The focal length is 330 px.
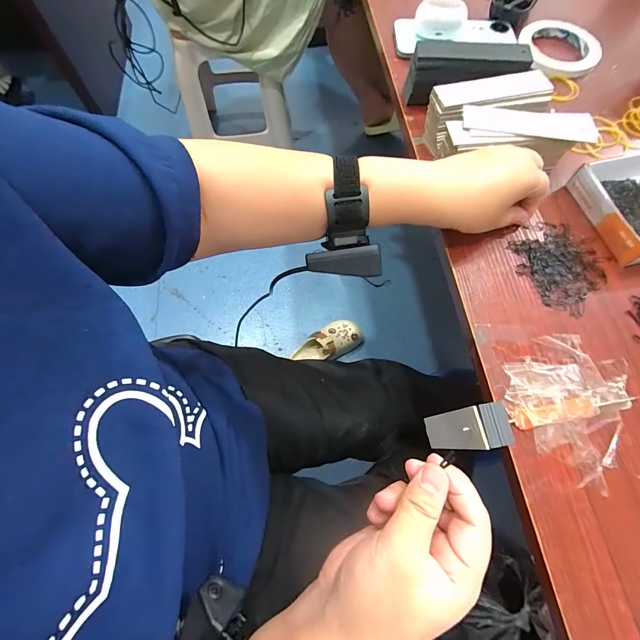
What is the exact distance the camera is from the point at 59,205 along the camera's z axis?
17.7 centimetres

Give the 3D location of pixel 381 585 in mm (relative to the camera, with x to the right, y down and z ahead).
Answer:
(31, 135, 168)

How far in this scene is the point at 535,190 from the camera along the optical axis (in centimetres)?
28.7

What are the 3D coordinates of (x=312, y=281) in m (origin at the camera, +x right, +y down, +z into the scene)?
(-0.028, -0.131, 1.117)

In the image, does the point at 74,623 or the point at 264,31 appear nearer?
the point at 74,623

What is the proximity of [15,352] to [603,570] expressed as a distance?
377 mm

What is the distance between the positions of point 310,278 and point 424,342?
1.397 feet

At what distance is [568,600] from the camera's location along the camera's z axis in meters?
0.22

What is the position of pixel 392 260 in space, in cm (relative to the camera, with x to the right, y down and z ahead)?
(25.8, -21.3, 117.2)

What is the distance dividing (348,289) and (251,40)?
766 mm

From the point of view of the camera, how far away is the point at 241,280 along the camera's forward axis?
114.8cm

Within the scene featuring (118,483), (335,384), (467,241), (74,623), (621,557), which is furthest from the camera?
(335,384)

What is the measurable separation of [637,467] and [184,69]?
1.32 m

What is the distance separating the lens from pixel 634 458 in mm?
254

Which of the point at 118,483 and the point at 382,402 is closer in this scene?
the point at 118,483

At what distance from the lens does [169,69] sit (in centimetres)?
101.6

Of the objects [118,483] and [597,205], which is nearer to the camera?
[118,483]

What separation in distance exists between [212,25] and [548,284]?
3.428 ft

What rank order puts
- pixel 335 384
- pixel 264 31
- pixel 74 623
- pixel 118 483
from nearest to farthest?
pixel 74 623
pixel 118 483
pixel 335 384
pixel 264 31

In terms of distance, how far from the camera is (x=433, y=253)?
1.16 m

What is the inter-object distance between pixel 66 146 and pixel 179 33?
3.394ft

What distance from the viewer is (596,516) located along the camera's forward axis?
9.37 inches

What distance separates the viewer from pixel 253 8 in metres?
0.85
